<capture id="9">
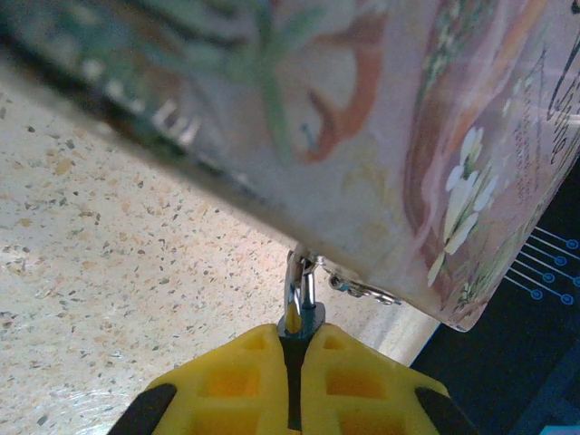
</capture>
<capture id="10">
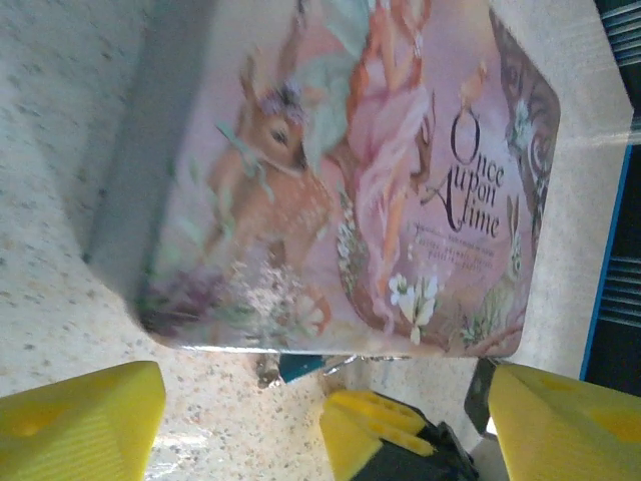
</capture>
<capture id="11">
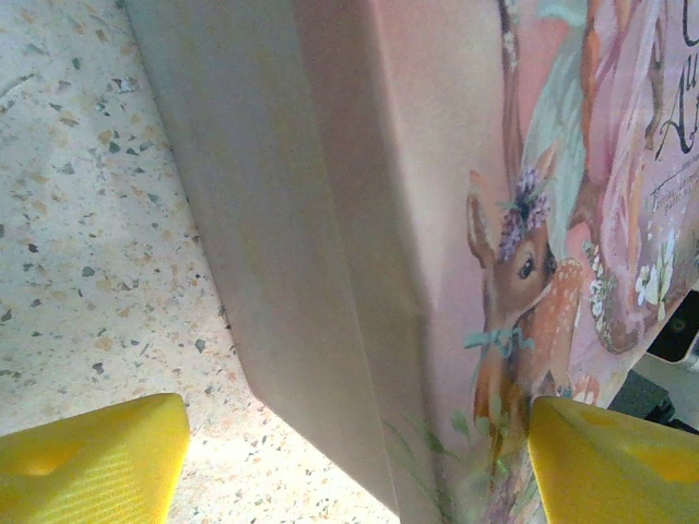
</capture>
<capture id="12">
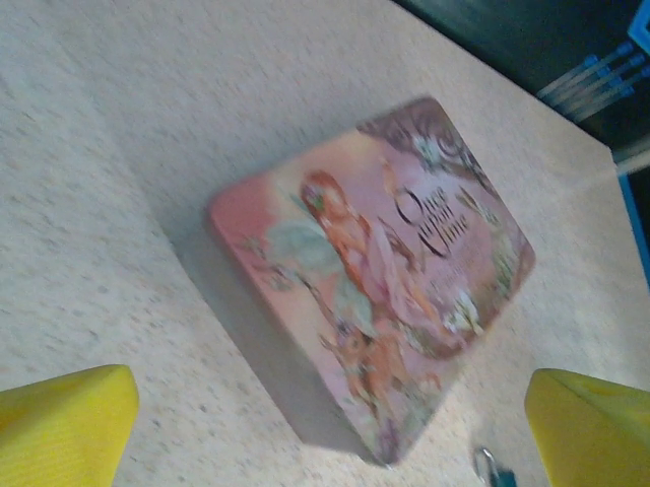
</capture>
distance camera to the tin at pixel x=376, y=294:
24.3 centimetres
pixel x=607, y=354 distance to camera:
53.1 centimetres
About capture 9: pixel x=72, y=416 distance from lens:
15.3 centimetres
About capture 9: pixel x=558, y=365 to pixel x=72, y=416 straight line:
70.5 centimetres
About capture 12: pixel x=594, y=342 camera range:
52.3 centimetres
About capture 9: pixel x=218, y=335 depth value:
19.6 centimetres
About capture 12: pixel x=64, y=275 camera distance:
23.5 centimetres
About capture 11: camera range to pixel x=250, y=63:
7.1 centimetres
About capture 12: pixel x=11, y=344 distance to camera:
21.3 centimetres
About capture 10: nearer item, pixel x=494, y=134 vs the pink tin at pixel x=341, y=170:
the pink tin at pixel x=341, y=170
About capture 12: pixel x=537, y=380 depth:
8.9 centimetres
